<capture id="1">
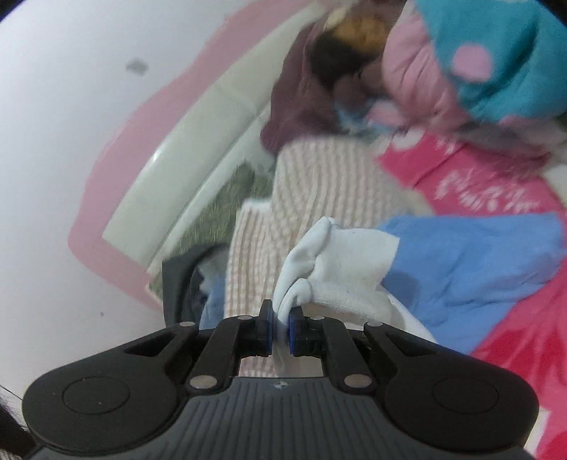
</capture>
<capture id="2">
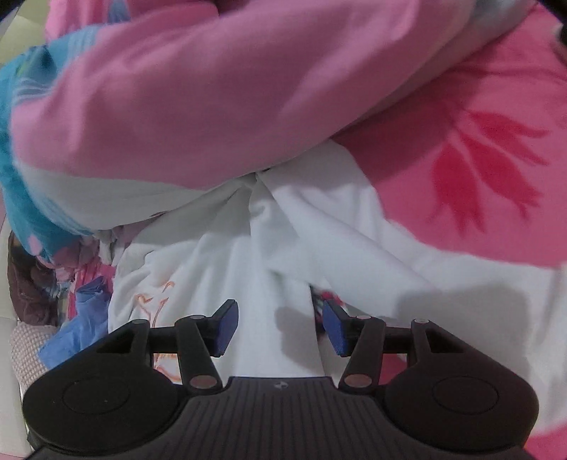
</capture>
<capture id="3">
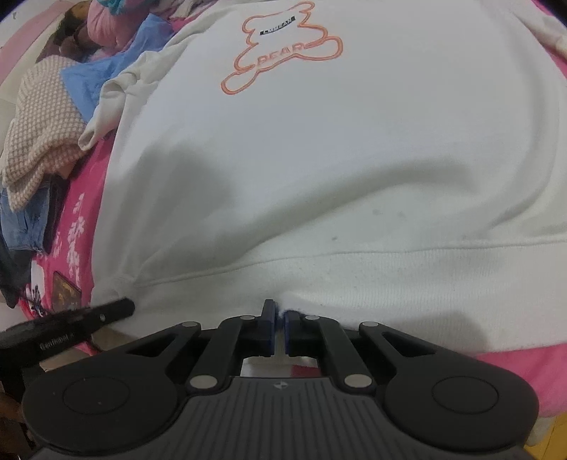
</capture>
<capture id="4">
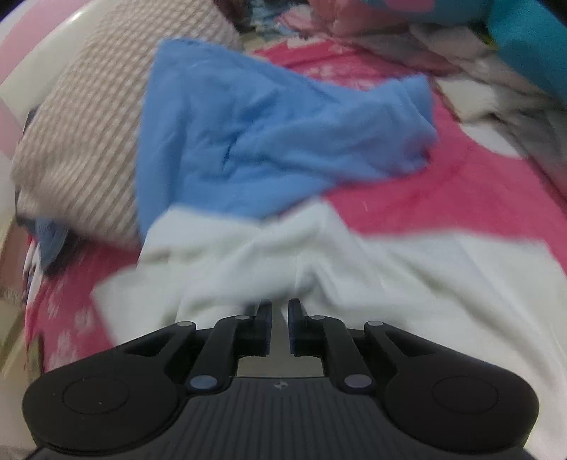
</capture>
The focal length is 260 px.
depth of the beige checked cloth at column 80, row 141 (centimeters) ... 19.1
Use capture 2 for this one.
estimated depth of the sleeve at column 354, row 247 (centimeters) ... 16.7
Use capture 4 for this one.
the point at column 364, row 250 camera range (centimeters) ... 14.4
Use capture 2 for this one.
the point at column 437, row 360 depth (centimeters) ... 6.1
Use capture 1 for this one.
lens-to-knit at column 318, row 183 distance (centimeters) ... 28.8
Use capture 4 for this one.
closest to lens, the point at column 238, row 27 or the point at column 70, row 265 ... point at column 70, row 265
